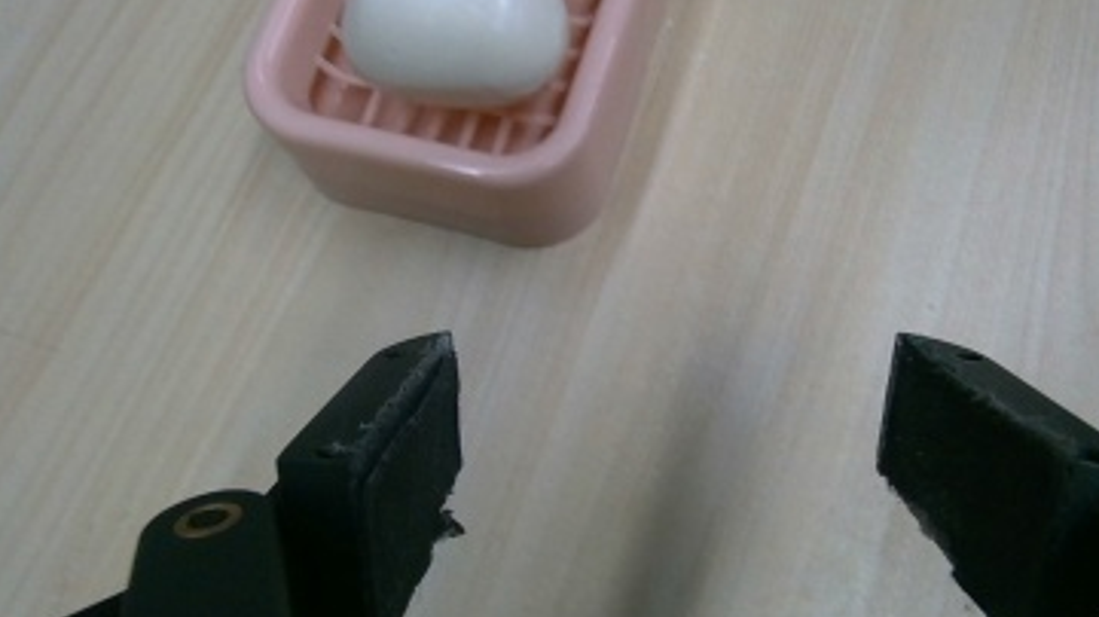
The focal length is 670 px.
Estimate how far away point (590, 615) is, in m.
0.151
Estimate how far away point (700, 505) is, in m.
0.156
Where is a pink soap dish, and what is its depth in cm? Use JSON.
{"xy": [499, 175], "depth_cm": 14.4}
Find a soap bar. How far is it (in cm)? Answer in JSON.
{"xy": [453, 32], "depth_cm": 13.8}
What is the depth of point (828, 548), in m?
0.152
